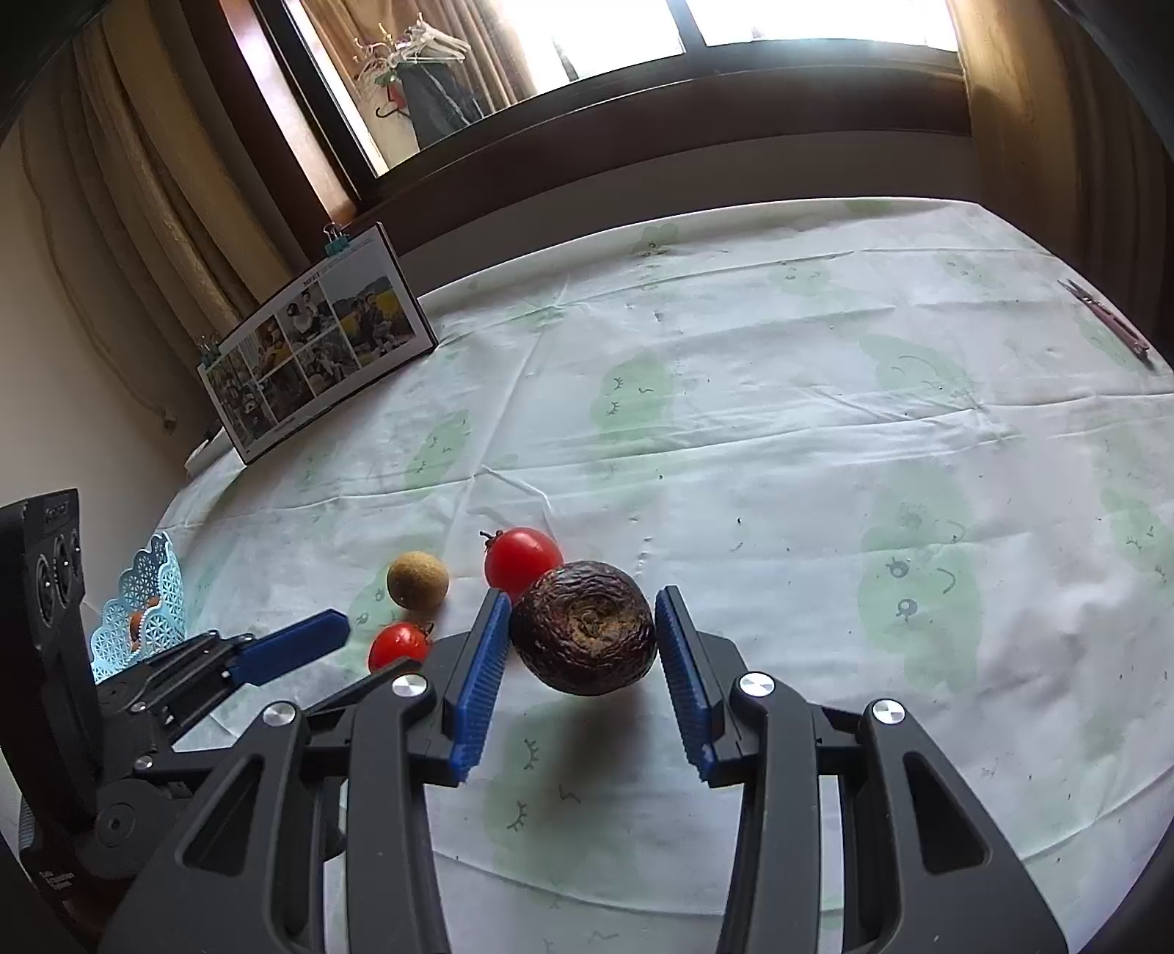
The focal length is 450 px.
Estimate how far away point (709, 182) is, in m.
0.551
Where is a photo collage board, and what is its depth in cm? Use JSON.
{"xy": [348, 323], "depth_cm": 39.0}
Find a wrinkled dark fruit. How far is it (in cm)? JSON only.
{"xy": [580, 627], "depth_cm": 10.4}
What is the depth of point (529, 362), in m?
0.307
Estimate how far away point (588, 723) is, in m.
0.129
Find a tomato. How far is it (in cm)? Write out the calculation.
Position in the image: (519, 555)
Endpoints: (486, 579), (541, 532)
Apparent span = √((541 − 486)² + (579 − 532)²) = 72 px
Real span ≈ 2.7 cm
Distance = focal length × real span / apparent span = 450 × 2.7 / 72 = 16.9 cm
